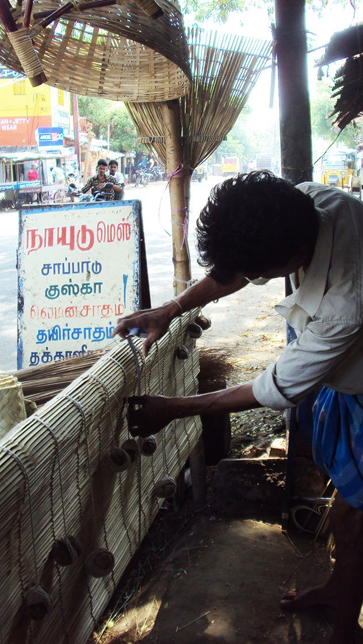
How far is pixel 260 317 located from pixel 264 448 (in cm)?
312

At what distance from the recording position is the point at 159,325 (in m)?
2.07

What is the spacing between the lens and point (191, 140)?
4.09 meters

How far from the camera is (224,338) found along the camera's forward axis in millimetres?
5836

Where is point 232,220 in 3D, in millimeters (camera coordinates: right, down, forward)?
(127, -252, 1486)

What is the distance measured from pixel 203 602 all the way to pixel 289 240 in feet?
4.91

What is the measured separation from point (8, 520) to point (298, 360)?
0.84 meters

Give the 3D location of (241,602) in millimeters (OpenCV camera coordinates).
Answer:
(227, 1065, 2268)

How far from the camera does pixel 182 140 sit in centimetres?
411

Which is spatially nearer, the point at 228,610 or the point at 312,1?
the point at 228,610

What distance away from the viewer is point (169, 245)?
37.0ft

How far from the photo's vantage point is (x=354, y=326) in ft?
5.18

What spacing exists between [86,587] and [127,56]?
295 centimetres

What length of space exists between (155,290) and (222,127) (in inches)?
150

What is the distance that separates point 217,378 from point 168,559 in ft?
4.21

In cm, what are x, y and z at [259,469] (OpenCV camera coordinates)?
(38, 73, 294)

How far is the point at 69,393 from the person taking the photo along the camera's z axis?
1.62 meters

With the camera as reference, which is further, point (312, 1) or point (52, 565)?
point (312, 1)

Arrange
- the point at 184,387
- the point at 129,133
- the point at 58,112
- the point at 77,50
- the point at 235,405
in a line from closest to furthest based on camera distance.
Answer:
the point at 235,405 < the point at 184,387 < the point at 77,50 < the point at 58,112 < the point at 129,133

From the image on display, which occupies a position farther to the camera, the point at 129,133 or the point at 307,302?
the point at 129,133

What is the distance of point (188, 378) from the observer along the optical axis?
2.79m

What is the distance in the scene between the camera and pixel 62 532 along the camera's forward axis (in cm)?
154

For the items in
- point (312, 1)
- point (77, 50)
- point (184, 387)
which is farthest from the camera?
point (312, 1)
